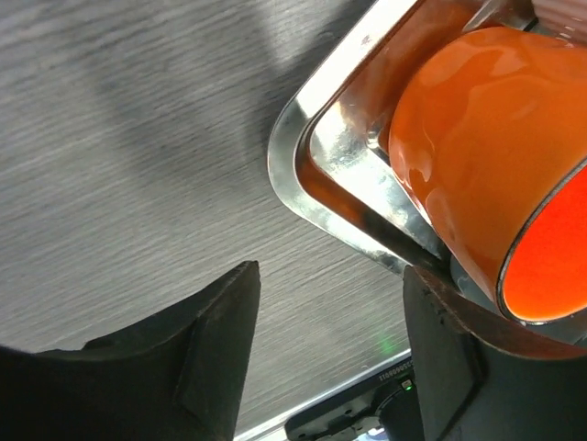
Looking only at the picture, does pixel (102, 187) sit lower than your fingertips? no
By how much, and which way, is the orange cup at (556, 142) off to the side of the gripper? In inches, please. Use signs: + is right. 2.3
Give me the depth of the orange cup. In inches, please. 4.0
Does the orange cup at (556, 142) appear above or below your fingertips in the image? above
